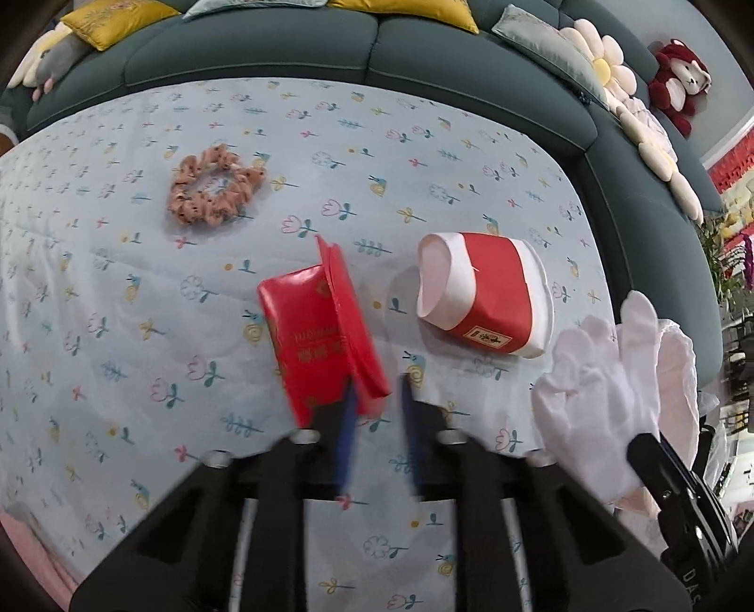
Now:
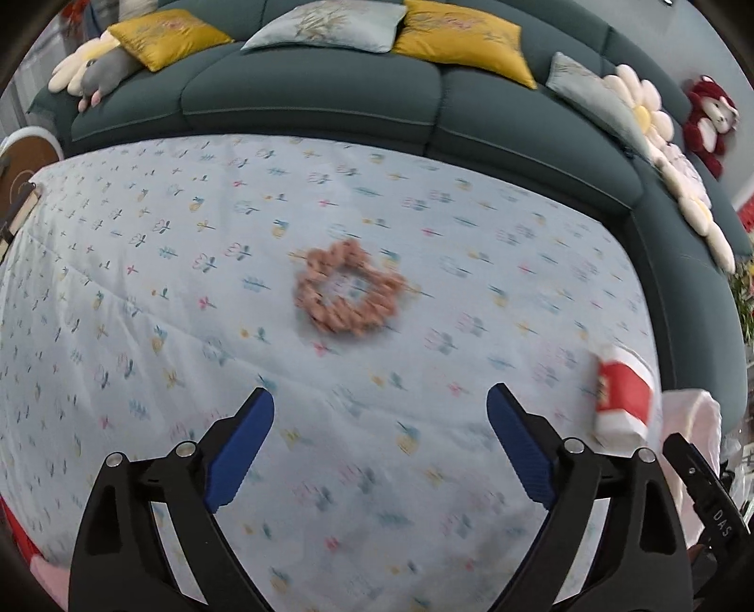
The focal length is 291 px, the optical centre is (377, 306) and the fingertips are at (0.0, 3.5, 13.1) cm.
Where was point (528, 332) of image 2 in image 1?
[411, 219]
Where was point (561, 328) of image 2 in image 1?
[459, 218]
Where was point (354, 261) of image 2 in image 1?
[223, 164]
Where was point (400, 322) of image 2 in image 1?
[257, 210]
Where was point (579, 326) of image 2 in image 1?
[486, 219]
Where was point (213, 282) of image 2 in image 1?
[109, 204]
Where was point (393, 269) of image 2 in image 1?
[260, 166]
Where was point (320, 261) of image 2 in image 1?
[191, 166]
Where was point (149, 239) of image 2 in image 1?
[71, 184]
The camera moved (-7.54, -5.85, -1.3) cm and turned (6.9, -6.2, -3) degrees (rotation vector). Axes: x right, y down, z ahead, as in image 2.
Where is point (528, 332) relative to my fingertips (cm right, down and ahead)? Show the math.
Match in image 1: (411, 219)
Lens distortion: too large to triangulate
Depth by eye ~ 22.0 cm
Right of the camera ~ 12.6 cm
Down from the camera ~ 2.2 cm
Offset = (right, down, depth) - fingertips = (12.6, 2.2, 22.0) - (0.0, 3.5, 13.1) = (12.6, -1.3, 8.9) cm
Between the fingers? no
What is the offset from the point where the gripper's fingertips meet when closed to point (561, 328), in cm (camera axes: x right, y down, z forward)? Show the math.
Match in image 1: (459, 218)
Lens distortion: too large to triangulate
Depth by eye ~ 22.7 cm
Right of the camera ~ 16.8 cm
Down from the camera ~ 2.0 cm
Offset = (right, down, depth) - fingertips = (16.8, 2.0, 22.7) - (0.0, 3.5, 13.1) = (16.8, -1.5, 9.6) cm
Between the fingers? no
